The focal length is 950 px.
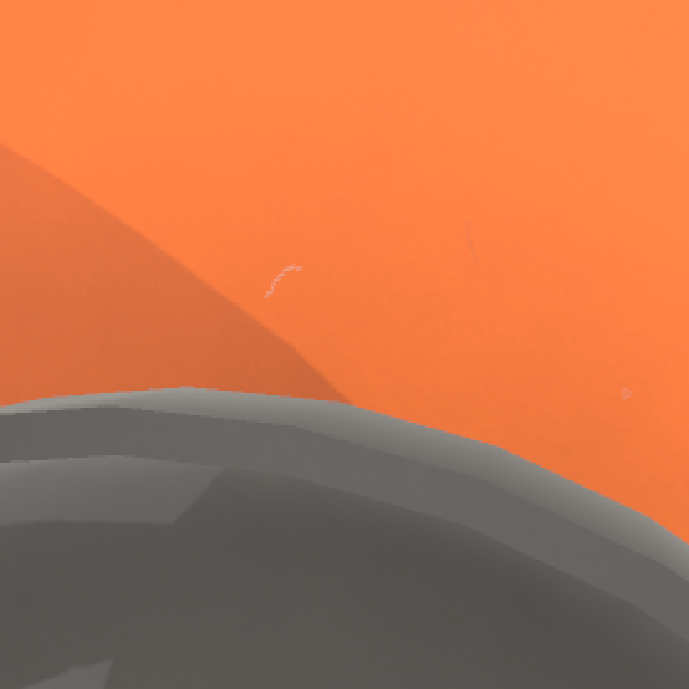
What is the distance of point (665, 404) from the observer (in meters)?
0.10

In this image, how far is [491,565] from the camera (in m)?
0.09

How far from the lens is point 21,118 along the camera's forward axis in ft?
0.36

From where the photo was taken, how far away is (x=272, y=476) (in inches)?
3.52

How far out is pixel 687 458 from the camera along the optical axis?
9.5 cm

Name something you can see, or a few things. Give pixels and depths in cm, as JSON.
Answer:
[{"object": "bowl", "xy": [272, 672], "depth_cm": 11.0}]

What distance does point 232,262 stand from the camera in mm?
106

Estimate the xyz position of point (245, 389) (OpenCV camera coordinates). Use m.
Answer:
(-0.011, 0.005, 0.108)

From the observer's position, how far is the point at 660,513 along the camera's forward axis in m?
0.10

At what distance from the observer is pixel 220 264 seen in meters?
0.11
